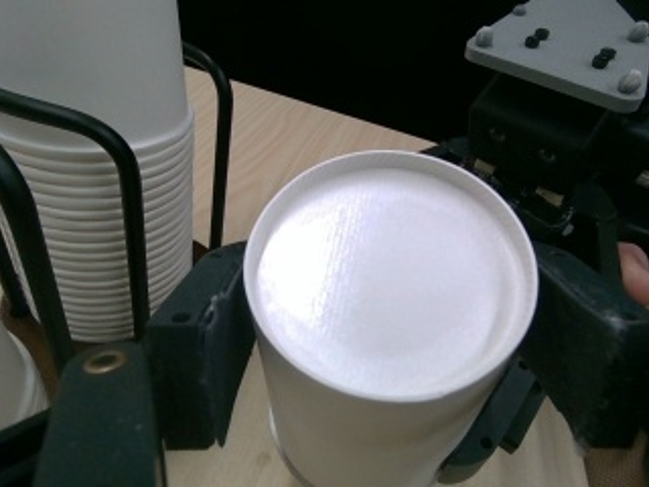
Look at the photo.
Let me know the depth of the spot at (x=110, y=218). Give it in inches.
6.6 inches
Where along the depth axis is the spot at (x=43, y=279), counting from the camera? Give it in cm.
12.3 centimetres
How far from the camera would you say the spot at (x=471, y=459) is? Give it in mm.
114 millimetres
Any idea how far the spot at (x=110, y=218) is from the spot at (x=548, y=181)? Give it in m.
0.162 metres
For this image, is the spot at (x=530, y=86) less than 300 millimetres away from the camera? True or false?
true
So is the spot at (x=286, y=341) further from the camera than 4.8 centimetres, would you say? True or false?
true
